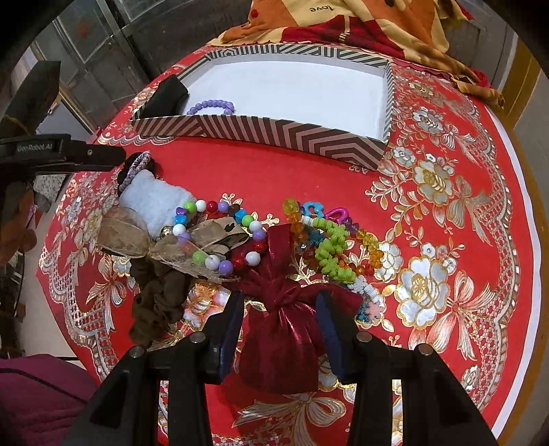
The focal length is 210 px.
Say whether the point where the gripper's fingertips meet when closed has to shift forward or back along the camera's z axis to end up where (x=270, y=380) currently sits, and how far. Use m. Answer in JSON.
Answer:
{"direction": "back", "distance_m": 0.029}

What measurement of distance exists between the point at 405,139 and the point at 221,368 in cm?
25.0

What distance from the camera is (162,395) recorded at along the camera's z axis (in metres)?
0.12

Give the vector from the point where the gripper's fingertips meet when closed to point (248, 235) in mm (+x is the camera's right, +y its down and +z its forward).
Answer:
(-21, -42, 19)

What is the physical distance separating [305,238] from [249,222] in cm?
4.4

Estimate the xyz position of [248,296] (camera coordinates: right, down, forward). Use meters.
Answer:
(-0.019, 0.036, 0.142)

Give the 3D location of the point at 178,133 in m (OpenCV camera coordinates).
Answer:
(-0.120, -0.135, 0.215)

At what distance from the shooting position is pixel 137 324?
0.418 feet

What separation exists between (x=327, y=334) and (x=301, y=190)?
0.12 meters

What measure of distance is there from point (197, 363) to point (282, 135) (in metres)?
0.18

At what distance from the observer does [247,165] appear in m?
0.19

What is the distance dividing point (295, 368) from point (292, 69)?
1.219ft

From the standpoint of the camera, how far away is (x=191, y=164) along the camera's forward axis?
20.1 centimetres

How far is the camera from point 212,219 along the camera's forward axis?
0.17 metres

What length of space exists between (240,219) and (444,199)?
0.605 feet

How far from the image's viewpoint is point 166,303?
136mm

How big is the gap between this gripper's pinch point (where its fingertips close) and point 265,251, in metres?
0.03

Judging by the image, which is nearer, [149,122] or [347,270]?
[347,270]

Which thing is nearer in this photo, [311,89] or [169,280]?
[169,280]

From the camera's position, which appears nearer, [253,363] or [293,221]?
[253,363]

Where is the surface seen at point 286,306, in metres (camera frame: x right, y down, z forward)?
(0.006, 0.036, 0.118)

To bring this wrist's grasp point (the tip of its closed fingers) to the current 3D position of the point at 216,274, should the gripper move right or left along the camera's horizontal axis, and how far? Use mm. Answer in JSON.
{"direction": "left", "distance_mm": 38}

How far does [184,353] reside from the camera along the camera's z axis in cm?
6.6

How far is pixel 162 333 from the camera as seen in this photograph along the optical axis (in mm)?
138

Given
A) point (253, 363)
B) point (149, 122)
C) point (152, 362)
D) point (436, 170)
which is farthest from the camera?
point (149, 122)

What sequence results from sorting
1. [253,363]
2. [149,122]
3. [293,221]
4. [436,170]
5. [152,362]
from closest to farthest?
[152,362], [253,363], [293,221], [436,170], [149,122]

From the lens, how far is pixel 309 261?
5.69 inches
